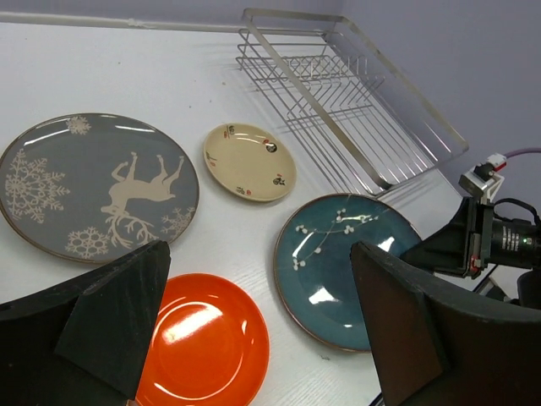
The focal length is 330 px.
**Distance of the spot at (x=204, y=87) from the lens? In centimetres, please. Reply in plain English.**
Estimated at 57.8 cm.

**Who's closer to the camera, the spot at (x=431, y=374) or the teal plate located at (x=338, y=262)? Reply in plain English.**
the spot at (x=431, y=374)

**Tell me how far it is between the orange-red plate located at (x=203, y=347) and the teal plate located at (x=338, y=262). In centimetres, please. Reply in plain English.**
About 20.5 cm, straight-line.

